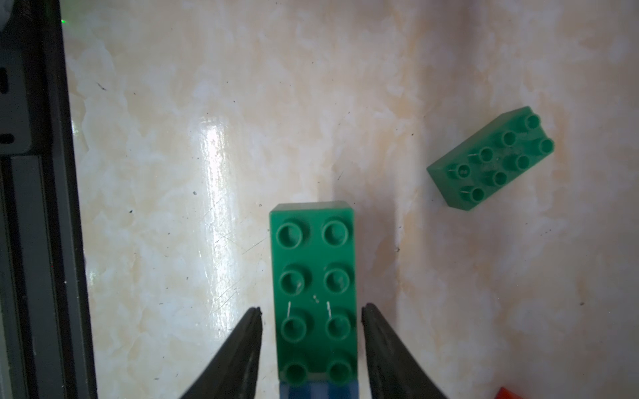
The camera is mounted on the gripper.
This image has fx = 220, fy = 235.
Prompt: State the lateral offset of the loose green brick at (491, 159) with respect to the gripper tips.
Response: 4.2 inches to the right, roughly.

Prompt: What is the two-direction offset between the gripper axis and the green oblong brick at (315, 272)?
Response: 0.0 inches to the right and 1.0 inches up should do it.

Prompt: How far ahead of your fingertips is the loose green brick at (491, 159), counting only the way the gripper faces?
Response: About 2.7 inches.

Prompt: To aim the TCP right at the loose green brick at (491, 159), is that up or down in the image?
Response: Go up to aim at the loose green brick at (491, 159).

